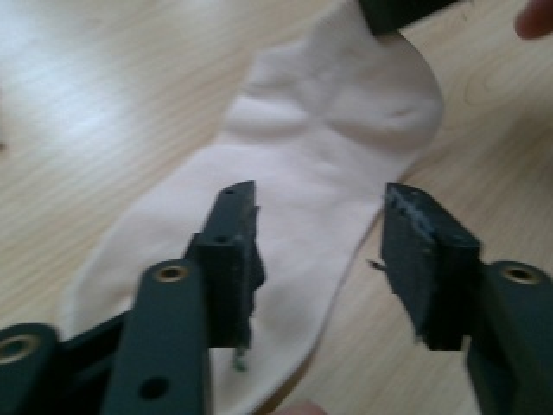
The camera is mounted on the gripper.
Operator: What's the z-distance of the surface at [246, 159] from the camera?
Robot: 0.177 meters or so.
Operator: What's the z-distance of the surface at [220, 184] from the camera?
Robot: 0.168 meters or so.
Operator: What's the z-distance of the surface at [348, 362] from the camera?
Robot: 0.124 meters or so.
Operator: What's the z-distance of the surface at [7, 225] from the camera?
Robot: 0.153 meters or so.
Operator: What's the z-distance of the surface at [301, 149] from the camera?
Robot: 0.178 meters or so.
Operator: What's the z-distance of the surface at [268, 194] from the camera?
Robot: 0.164 meters or so.
